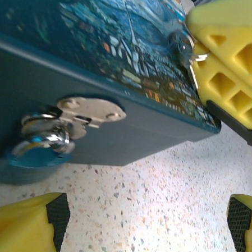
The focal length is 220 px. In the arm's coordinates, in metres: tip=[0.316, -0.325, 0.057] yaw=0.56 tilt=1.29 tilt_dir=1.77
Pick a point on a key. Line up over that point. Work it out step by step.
Key: pixel (183, 45)
Going straight down, the gripper lands at: (80, 221)
Offset right in the picture ≈ -0.020 m, after correcting for the viewing angle (in raw pixels, the point is right of the landing spot)
Offset up in the picture ≈ 0.056 m
Picture right, in the arm's axes = (cos(yaw), sin(yaw)) = (cos(0.56), sin(0.56)) = (0.847, 0.531)
Picture up, in the arm's axes = (-sin(yaw), cos(yaw)) = (-0.531, 0.847)
Move = offset right × picture right + offset up × picture up = -0.020 × (0.847, 0.531) + 0.056 × (-0.531, 0.847) = (-0.047, 0.037) m
Goal = tip + move = (0.316, -0.325) + (-0.047, 0.037) = (0.269, -0.288) m
Length of the move = √((-0.047)² + 0.037²) = 0.060 m
Lined up before moving (within 0.02 m)? 0.060 ≥ 0.02, so no
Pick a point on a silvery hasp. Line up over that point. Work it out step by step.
Silvery hasp: pixel (90, 109)
Going straight down, the gripper lands at: (80, 221)
Offset right in the picture ≈ -0.045 m, after correcting for the viewing angle (in raw pixels, the point is right of the landing spot)
Offset up in the picture ≈ 0.015 m
Picture right, in the arm's axes = (cos(yaw), sin(yaw)) = (cos(0.56), sin(0.56)) = (0.847, 0.531)
Picture up, in the arm's axes = (-sin(yaw), cos(yaw)) = (-0.531, 0.847)
Move = offset right × picture right + offset up × picture up = -0.045 × (0.847, 0.531) + 0.015 × (-0.531, 0.847) = (-0.046, -0.011) m
Goal = tip + move = (0.316, -0.325) + (-0.046, -0.011) = (0.270, -0.336) m
Length of the move = √((-0.046)² + (-0.011)²) = 0.047 m
Lined up before moving (within 0.02 m)? 0.047 ≥ 0.02, so no
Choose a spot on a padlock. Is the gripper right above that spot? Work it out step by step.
Padlock: pixel (36, 150)
Going straight down, the gripper lands at: (80, 221)
Offset right in the picture ≈ -0.045 m
Offset up in the picture ≈ 0.014 m
Picture right, in the arm's axes = (cos(yaw), sin(yaw)) = (cos(0.56), sin(0.56)) = (0.847, 0.531)
Picture up, in the arm's axes = (-sin(yaw), cos(yaw)) = (-0.531, 0.847)
Move = offset right × picture right + offset up × picture up = -0.045 × (0.847, 0.531) + 0.014 × (-0.531, 0.847) = (-0.046, -0.012) m
Goal = tip + move = (0.316, -0.325) + (-0.046, -0.012) = (0.270, -0.337) m
Length of the move = √((-0.046)² + (-0.012)²) = 0.048 m
Lined up (within 0.02 m)? 0.048 ≥ 0.02, so no
